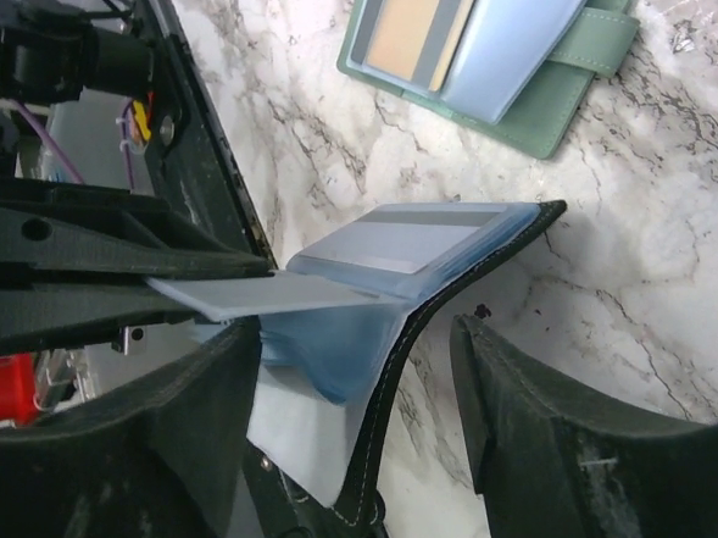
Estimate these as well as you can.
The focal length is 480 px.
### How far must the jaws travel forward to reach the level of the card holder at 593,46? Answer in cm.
I'd say 10.3cm.

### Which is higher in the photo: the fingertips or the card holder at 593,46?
The card holder at 593,46 is higher in the photo.

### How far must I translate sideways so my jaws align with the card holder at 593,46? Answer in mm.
Estimate: 90mm right.

